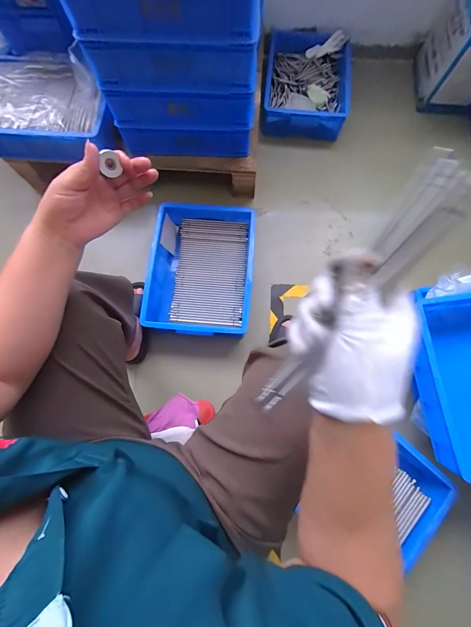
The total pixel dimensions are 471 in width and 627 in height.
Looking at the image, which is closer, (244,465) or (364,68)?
(244,465)

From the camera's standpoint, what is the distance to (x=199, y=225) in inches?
36.68

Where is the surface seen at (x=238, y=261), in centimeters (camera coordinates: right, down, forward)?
(1.0, -17.7, 92.1)

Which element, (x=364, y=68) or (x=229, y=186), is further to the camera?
(x=364, y=68)

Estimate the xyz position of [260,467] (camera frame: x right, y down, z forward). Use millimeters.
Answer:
(33, 205, 358)

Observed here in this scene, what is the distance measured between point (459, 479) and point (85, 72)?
1738mm

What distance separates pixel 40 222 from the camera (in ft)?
1.075

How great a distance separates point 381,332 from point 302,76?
4.354 feet

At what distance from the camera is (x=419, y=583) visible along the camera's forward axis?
94.4 centimetres

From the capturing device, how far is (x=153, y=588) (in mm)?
165

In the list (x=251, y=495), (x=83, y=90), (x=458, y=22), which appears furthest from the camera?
(x=458, y=22)

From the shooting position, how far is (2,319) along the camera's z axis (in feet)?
1.091

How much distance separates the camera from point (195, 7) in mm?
575

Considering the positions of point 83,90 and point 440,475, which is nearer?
point 440,475

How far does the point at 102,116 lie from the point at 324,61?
91.2 centimetres

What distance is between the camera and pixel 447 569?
87.8 cm

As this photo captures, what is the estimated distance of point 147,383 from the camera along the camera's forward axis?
2.729 feet

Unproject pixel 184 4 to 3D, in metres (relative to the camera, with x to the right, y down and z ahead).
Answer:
(-0.109, -0.656, 0.571)

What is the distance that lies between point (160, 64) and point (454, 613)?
70.14 inches

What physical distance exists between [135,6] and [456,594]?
5.982ft

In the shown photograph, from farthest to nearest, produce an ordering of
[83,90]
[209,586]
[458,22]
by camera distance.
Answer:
[458,22] > [83,90] > [209,586]

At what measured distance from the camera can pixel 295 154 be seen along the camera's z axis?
3.719 ft

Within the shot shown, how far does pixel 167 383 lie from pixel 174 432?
12.53 inches
